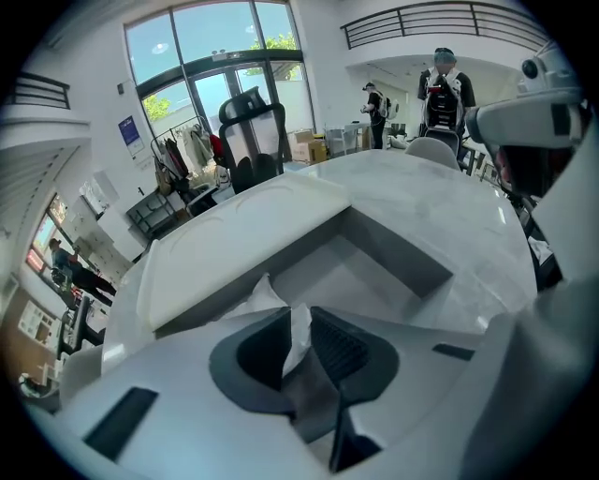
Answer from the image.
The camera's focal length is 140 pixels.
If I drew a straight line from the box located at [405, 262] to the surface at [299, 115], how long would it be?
4000 mm
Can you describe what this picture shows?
A wide-angle view from a gripper holding a white tissue over an open box on a table, in a bright room with large windows, chairs, a clothes rack and a few people in the background.
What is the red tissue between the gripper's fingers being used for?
The tissue between the gripper's fingers is white, not red, and the photo doesn't show what it's for.
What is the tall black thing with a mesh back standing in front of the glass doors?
An office chair
